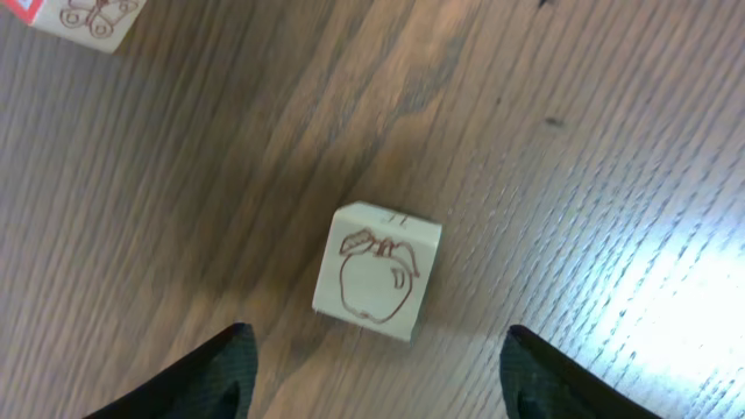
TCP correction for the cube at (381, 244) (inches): right 0.1; up 0.7
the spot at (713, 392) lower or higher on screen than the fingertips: lower
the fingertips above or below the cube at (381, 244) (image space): below
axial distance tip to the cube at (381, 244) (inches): 0.7
